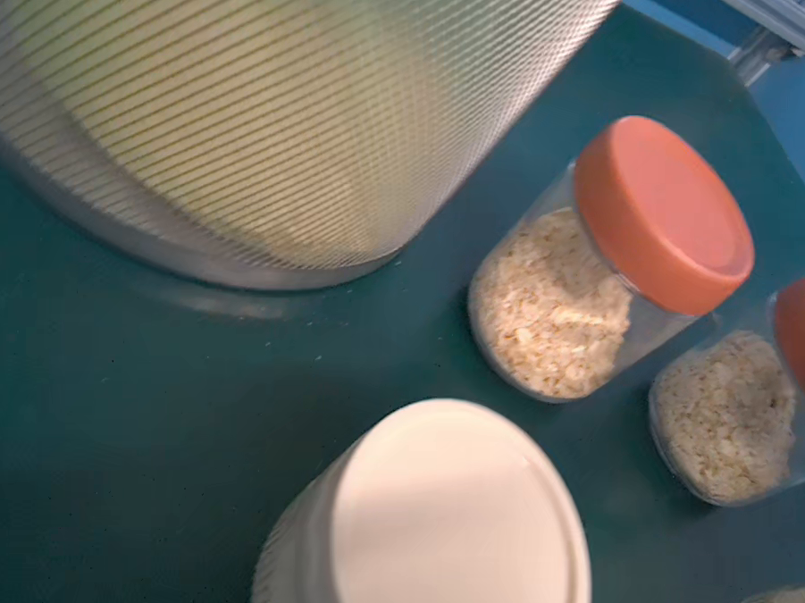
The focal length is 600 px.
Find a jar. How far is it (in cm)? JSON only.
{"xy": [628, 253], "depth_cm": 21.9}
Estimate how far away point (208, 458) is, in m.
0.198
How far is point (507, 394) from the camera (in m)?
0.283
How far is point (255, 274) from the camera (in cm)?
22.7
